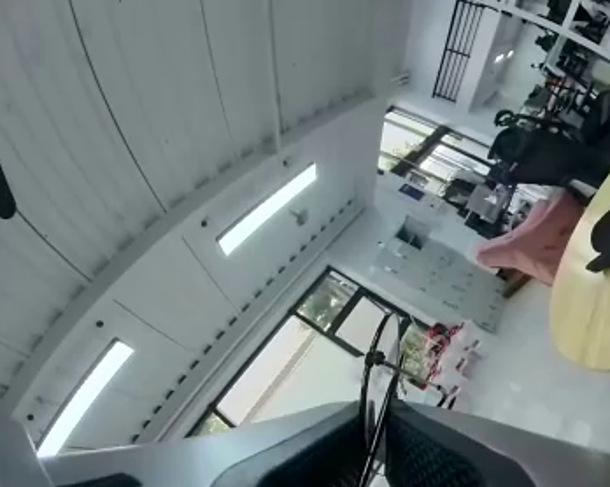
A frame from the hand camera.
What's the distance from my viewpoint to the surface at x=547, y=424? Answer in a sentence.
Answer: It's 0.86 m away.
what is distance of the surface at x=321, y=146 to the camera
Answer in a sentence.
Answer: It's 3.03 m away.
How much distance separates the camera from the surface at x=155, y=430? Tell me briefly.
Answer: Depth: 2.70 m.
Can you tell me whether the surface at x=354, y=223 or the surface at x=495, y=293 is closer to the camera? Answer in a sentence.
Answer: The closer one is the surface at x=495, y=293.
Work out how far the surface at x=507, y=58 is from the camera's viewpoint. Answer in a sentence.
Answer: The depth is 5.77 m.
